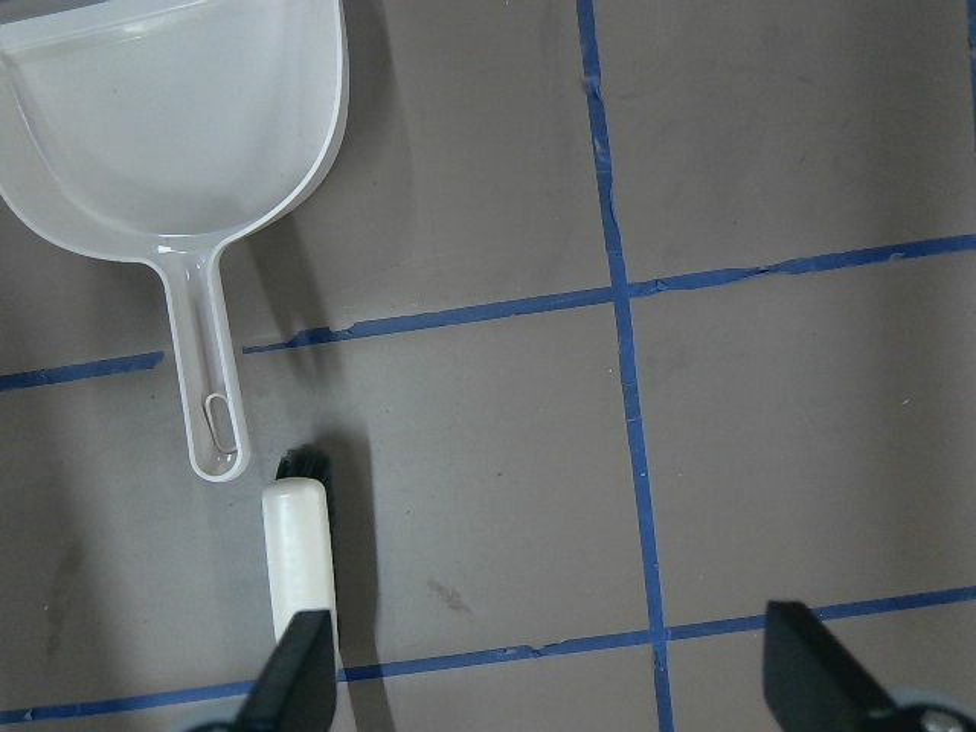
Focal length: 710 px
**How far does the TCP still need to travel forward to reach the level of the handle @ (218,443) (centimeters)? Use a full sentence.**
The gripper's remaining advance to be level with the handle @ (218,443) is 23.4 cm.

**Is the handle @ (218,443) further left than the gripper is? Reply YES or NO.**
YES

